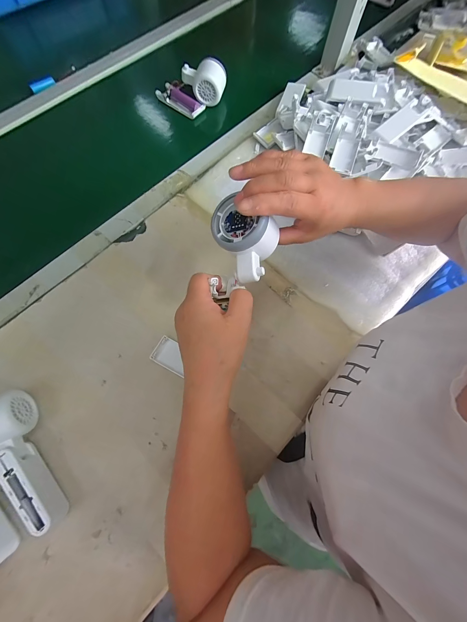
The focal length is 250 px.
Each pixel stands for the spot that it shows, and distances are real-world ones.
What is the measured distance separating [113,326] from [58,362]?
9.0cm

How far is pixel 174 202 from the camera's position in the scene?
44.6 centimetres

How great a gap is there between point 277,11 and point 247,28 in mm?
116

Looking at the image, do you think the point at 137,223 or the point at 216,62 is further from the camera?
the point at 216,62

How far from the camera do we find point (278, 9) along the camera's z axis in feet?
2.75

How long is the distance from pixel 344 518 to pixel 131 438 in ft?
0.87

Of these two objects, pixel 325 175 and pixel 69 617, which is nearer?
pixel 325 175

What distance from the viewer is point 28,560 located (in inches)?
11.48

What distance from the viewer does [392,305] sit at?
0.40 m

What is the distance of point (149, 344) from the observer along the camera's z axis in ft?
1.22

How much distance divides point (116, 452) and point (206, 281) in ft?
0.86

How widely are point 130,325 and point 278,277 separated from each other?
24.1 centimetres

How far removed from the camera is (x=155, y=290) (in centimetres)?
39.6

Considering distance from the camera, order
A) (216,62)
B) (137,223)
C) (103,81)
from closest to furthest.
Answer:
(137,223)
(216,62)
(103,81)

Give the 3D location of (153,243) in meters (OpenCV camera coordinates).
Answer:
(-0.132, -0.111, 0.417)

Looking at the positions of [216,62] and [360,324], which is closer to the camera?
[360,324]

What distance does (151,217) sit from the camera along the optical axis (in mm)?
434

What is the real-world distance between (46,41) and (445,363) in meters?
1.08

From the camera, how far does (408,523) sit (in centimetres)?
14.9

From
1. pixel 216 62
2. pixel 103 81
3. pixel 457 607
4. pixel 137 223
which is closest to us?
pixel 457 607

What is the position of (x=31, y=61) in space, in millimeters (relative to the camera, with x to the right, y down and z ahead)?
(-529, -654, 664)

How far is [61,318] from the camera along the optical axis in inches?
15.13

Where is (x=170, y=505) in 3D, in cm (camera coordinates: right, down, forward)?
(-5.4, 16.8, 21.9)
